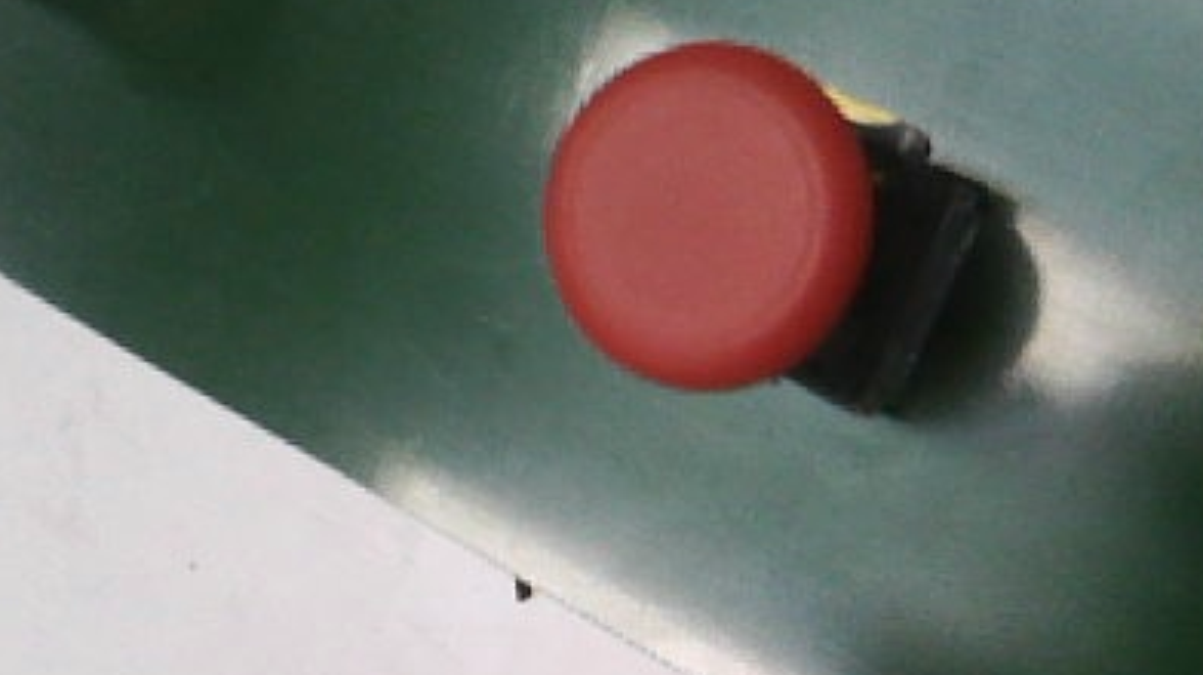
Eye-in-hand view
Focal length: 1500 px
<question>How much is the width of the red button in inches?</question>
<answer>Roughly 1.5 inches.</answer>
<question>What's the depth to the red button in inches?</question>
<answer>Roughly 6.7 inches.</answer>
